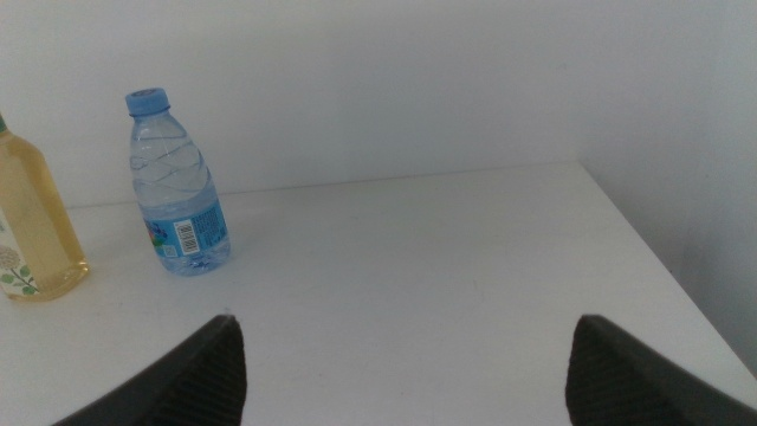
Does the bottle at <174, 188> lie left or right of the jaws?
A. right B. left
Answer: B
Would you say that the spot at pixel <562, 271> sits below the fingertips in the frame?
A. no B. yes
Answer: A
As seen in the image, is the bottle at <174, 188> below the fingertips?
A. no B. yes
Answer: A
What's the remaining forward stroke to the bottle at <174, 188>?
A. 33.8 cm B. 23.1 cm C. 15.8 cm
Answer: A
